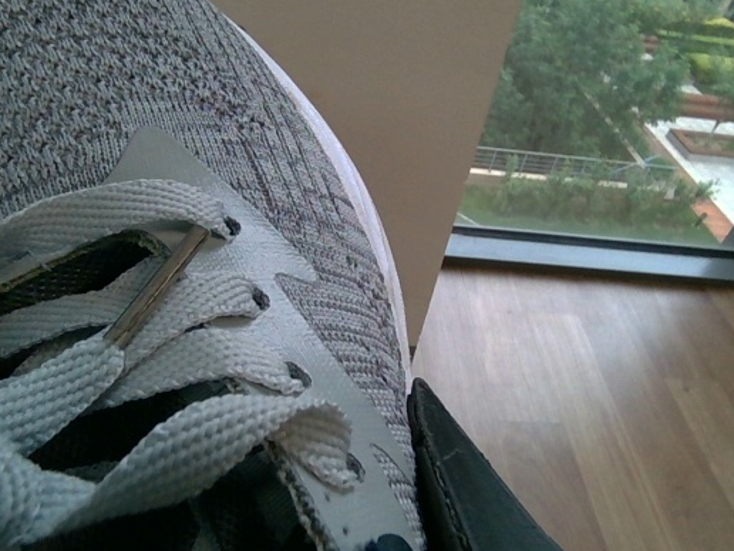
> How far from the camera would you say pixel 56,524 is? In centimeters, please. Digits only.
6.1
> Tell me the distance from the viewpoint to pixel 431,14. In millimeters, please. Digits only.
428
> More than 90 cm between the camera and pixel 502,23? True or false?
False.
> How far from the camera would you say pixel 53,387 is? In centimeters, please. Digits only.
6.5
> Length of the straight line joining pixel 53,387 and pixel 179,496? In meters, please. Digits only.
0.020
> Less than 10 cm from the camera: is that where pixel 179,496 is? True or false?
True.
